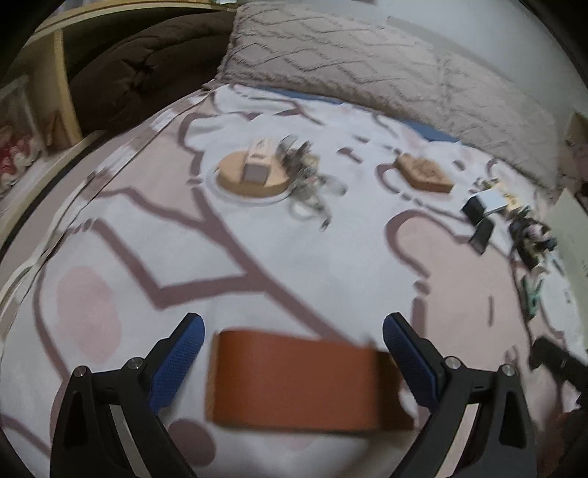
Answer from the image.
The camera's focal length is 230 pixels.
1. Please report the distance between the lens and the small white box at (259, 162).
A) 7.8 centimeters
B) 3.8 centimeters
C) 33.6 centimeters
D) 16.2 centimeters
D
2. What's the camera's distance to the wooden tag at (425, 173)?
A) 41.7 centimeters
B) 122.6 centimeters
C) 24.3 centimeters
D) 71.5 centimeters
C
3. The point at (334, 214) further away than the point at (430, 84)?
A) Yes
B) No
B
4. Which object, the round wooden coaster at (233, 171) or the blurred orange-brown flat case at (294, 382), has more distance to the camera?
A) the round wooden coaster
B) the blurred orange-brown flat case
A
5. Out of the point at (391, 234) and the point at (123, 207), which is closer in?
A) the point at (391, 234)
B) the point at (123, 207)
B
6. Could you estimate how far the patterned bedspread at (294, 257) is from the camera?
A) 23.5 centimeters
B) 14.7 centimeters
B
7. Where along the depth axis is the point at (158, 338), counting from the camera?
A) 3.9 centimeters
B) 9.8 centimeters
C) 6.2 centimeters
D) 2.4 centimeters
B
